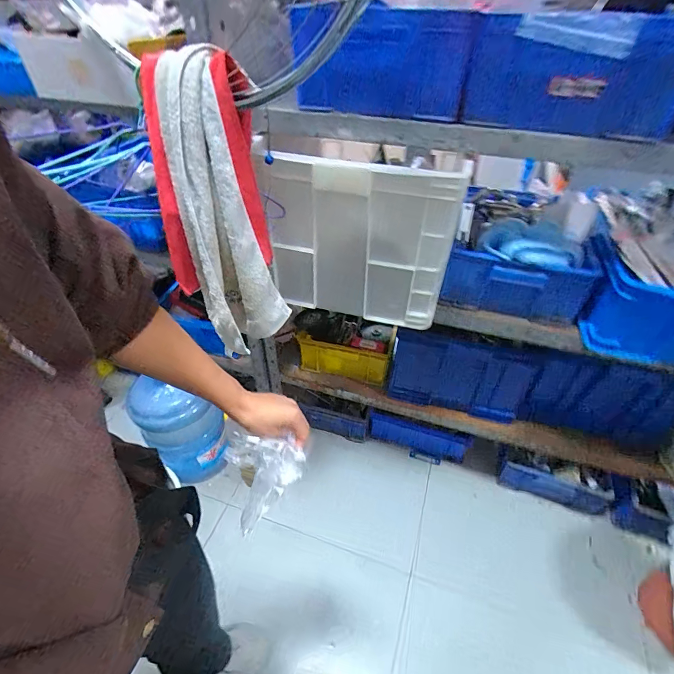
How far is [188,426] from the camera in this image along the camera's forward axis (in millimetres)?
1108

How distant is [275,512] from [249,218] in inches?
35.76

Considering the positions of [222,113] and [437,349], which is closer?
[222,113]

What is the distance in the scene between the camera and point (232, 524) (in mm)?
1145

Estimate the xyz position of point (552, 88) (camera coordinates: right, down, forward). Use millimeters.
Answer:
(334, -385, 590)

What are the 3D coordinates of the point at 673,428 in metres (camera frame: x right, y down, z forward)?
(0.828, 0.225, 0.937)

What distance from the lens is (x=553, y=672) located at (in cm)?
92.4

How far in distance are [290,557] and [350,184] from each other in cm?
102.1

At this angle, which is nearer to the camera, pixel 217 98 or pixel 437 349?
pixel 217 98

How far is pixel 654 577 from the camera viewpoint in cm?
105.7

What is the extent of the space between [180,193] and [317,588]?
1.049m

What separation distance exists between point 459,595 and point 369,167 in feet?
3.689

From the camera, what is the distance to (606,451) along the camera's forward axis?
1.048 metres

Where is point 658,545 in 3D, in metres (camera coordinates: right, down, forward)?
(0.949, 0.616, 1.126)

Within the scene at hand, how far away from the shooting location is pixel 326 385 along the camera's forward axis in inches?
47.10

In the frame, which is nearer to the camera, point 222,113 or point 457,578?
point 222,113

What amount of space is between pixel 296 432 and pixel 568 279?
63.4cm

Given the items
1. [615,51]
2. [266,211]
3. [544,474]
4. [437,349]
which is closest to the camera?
[615,51]

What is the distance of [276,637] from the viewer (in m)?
0.964

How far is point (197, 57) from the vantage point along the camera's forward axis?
0.543m

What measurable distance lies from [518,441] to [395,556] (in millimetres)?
498

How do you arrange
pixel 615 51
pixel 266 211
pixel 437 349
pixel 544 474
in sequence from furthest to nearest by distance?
pixel 544 474 > pixel 437 349 > pixel 266 211 > pixel 615 51

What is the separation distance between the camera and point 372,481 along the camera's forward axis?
130.0 centimetres
